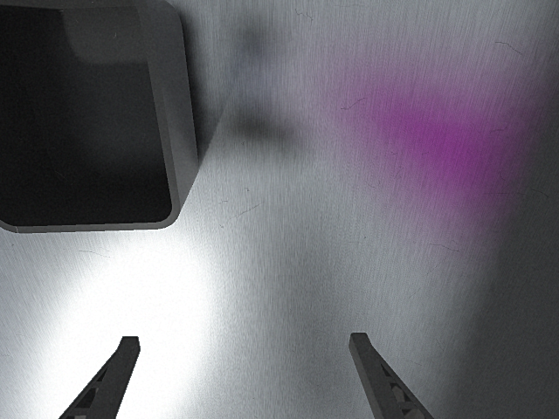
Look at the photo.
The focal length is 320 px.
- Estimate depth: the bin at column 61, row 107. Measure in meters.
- Depth: 0.183m.
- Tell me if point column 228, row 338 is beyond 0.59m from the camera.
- no
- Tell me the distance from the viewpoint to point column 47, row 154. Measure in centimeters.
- 19.5cm or so.
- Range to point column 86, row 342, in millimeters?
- Roughly 278mm.
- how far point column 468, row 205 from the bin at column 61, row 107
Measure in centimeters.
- roughly 28.1cm
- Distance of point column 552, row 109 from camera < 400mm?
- yes
